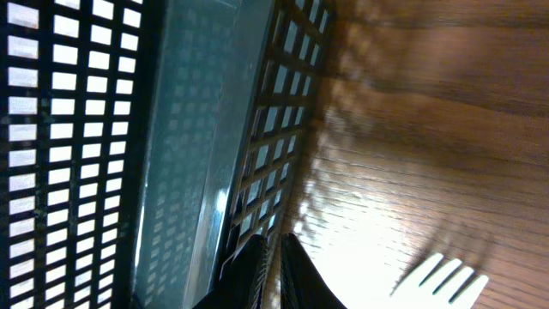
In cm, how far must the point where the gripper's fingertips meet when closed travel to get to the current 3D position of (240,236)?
1.4

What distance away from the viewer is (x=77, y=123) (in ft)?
0.515

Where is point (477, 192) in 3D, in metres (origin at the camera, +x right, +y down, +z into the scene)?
(0.082, 0.016, 0.111)

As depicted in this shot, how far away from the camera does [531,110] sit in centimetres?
10.0

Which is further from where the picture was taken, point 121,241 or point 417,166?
point 121,241

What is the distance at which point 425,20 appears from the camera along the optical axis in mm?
110

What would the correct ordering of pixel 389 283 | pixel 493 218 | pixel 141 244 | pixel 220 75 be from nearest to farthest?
pixel 493 218
pixel 389 283
pixel 220 75
pixel 141 244

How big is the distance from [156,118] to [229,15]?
3.23 inches

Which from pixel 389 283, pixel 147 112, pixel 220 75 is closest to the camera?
pixel 389 283

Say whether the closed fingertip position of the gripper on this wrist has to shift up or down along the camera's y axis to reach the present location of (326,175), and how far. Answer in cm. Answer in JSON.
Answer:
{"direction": "up", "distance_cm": 2.4}

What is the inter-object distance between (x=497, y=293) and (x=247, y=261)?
10.9 cm

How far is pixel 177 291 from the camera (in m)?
0.199

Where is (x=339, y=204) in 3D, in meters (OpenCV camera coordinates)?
(0.033, 0.025, 0.137)

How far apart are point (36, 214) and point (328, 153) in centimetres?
16.2

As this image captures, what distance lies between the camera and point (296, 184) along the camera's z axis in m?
0.145

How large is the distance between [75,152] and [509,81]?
0.211m

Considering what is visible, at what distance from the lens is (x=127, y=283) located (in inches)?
8.17

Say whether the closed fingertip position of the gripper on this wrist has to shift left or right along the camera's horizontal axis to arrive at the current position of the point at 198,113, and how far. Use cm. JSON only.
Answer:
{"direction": "left", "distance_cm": 4.4}

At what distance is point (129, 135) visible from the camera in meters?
0.181

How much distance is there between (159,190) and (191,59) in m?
0.090

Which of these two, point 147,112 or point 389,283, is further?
point 147,112

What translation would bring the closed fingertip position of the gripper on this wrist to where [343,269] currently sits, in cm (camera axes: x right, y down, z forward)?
(3.6, 2.4, 4.5)

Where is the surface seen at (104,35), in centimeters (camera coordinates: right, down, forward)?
(-9.4, -6.6, 15.4)

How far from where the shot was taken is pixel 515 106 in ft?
0.334

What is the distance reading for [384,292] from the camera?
0.434 feet

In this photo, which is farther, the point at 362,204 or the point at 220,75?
the point at 220,75
